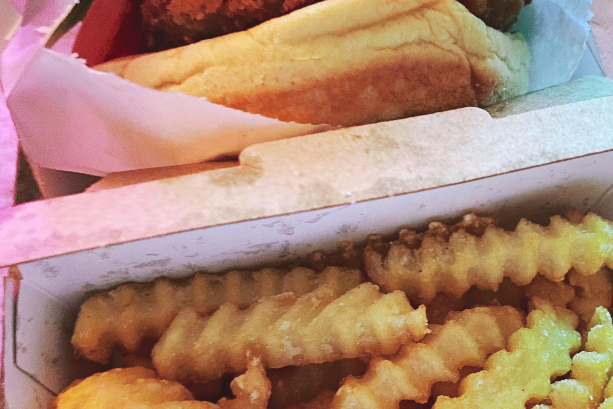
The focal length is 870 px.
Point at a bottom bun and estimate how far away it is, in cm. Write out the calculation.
Pixel: (347, 60)
Opposite edges: (97, 66), (527, 51)
Size in the image = √((527 - 97)² + (66 - 51)²) = 430 px
Physical size ≈ 9.1 cm
Depth = focal length × physical size / size in the image = 870 × 9.1 / 430 = 18.4 cm
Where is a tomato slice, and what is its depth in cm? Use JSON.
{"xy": [114, 14], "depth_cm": 19.9}
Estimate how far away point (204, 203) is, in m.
0.162
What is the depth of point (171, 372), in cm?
17.5
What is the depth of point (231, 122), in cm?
18.0
